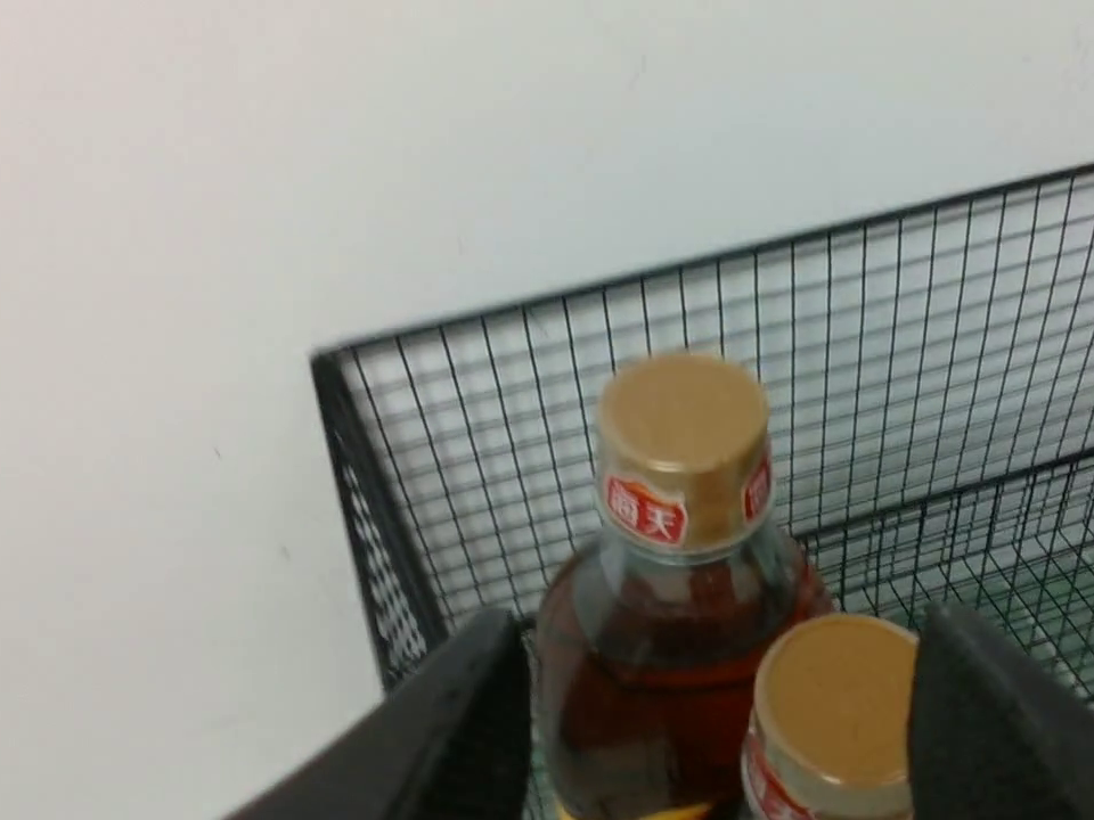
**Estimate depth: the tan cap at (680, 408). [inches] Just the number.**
7.6

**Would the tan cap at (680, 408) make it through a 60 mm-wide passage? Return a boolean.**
true

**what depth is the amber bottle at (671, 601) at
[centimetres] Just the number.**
21.3

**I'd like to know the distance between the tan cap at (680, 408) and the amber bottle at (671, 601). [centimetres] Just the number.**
4.4

